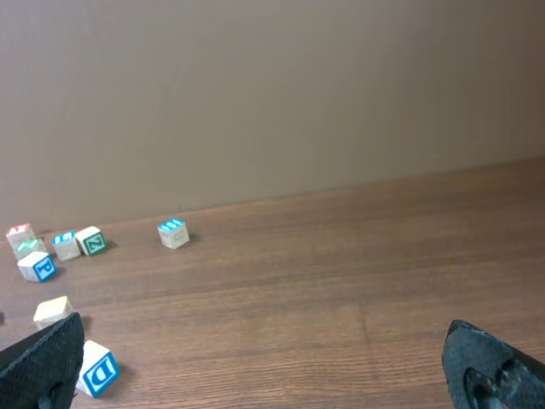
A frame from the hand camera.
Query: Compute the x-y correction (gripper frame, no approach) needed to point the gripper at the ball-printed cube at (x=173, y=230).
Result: left 12.9cm; down 18.5cm
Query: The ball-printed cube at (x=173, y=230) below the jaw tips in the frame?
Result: no
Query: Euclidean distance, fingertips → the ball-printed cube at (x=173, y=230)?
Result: 44.6cm
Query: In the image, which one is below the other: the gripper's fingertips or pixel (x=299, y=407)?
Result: pixel (x=299, y=407)
